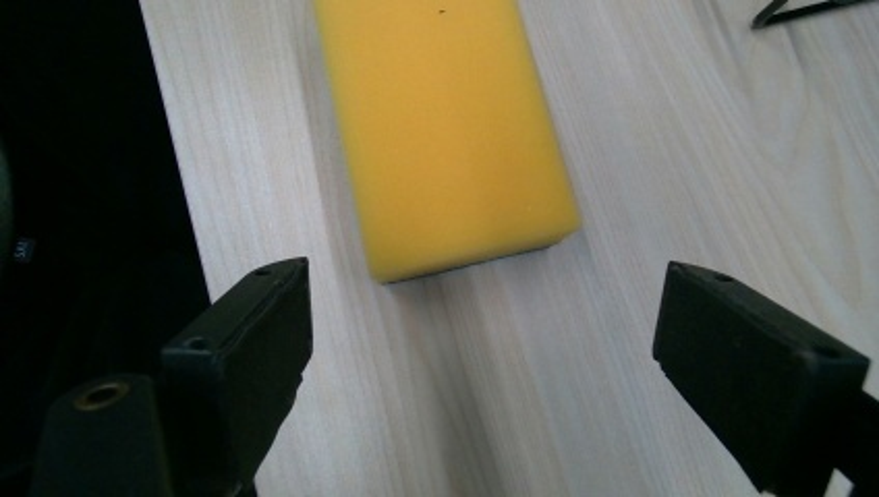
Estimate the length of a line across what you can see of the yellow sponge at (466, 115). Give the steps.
Actual size ~ 6.6 cm
Edge pixels: (345, 143), (541, 98)
Size in the image = sqrt((541 - 345)**2 + (143 - 98)**2) = 201 px
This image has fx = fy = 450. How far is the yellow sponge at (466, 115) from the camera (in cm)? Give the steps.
Distance from the camera = focal length * actual size / size in the image = 450 * 6.6 / 201 = 14.8 cm
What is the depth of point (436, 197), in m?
0.14
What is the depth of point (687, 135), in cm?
18.4
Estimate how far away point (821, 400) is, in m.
0.06
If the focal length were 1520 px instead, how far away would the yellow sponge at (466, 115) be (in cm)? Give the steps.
Distance from the camera = focal length * actual size / size in the image = 1520 * 6.6 / 201 = 49.9 cm
